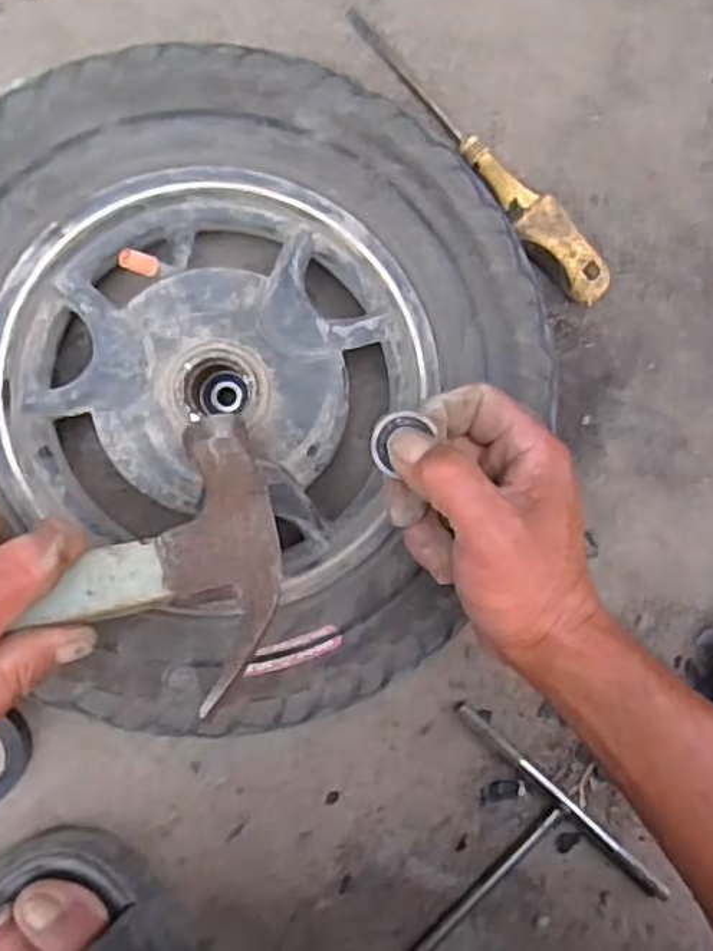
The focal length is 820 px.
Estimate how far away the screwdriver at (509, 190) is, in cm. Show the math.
Edges: (358, 10), (592, 305)
Actual span across the view: about 22.0 cm
Span in the image = sqrt((592 - 358)^2 + (305 - 10)^2) = 377 px
Depth = focal length * actual span / span in the image = 820 * 22.0 / 377 = 47.9 cm
